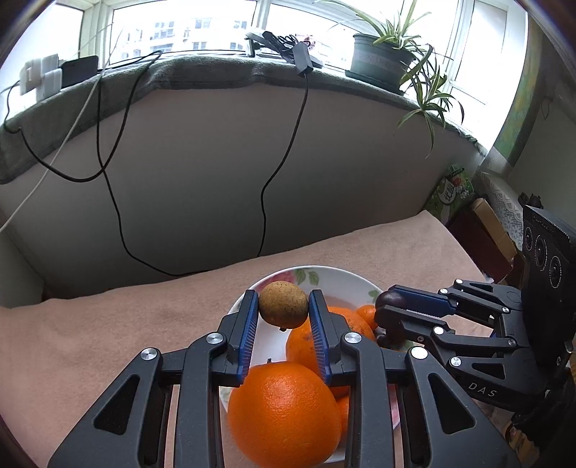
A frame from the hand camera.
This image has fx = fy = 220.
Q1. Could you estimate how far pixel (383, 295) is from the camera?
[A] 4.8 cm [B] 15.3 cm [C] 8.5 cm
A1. [B] 15.3 cm

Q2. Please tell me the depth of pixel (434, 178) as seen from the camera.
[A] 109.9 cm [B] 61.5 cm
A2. [B] 61.5 cm

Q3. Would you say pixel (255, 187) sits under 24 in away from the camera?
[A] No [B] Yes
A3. [B] Yes

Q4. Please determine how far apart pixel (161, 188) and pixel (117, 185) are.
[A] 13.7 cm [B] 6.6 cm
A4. [B] 6.6 cm

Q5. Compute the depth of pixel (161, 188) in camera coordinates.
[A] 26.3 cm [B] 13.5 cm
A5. [A] 26.3 cm

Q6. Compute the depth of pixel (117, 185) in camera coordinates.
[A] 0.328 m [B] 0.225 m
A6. [B] 0.225 m

